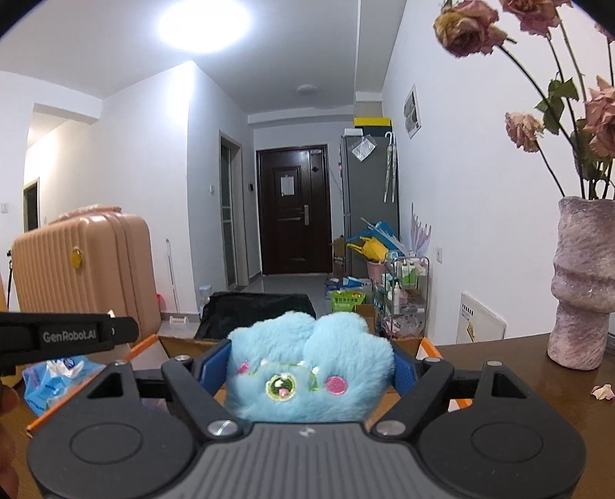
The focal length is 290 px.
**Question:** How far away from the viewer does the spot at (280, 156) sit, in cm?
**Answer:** 442.4 cm

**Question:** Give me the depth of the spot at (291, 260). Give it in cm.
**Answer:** 476.8 cm

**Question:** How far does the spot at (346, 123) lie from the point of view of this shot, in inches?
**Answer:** 161.6 in

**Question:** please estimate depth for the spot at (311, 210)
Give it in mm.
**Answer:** 4570 mm

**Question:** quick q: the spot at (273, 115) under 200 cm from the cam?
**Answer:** no

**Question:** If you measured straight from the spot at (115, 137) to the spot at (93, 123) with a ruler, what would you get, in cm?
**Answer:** 56.4 cm

